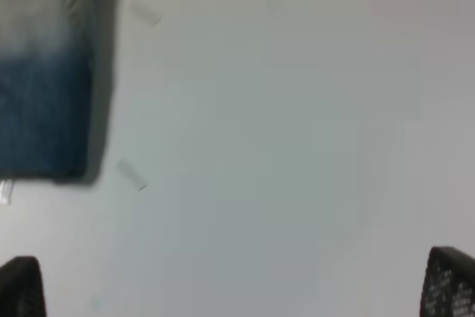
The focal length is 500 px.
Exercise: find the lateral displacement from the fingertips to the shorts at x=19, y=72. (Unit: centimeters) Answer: Roughly 14.2 centimeters to the left for the shorts at x=19, y=72.
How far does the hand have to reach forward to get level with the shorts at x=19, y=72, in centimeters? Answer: 28.0 centimeters in the pointing direction.
